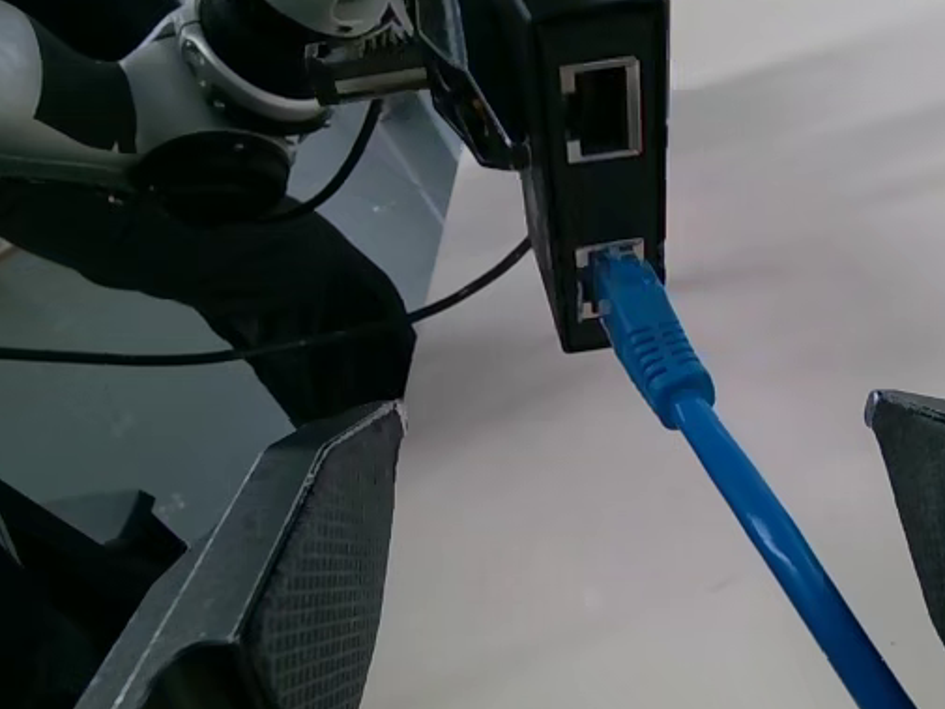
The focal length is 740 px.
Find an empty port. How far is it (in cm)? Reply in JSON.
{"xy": [603, 107], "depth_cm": 11.8}
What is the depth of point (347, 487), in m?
0.08
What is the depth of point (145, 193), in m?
0.30
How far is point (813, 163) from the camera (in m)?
0.32
